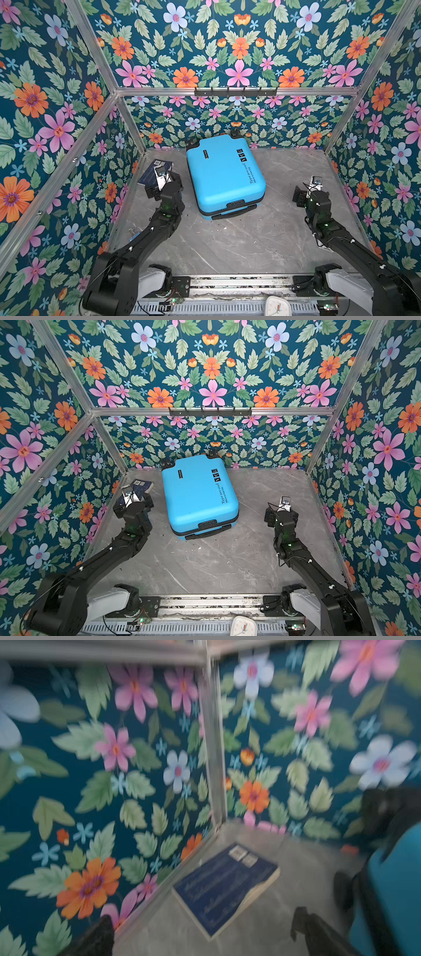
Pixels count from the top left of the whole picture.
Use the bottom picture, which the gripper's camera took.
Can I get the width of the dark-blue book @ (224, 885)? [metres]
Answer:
0.201 metres.
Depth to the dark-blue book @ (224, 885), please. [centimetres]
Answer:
39.5 centimetres.
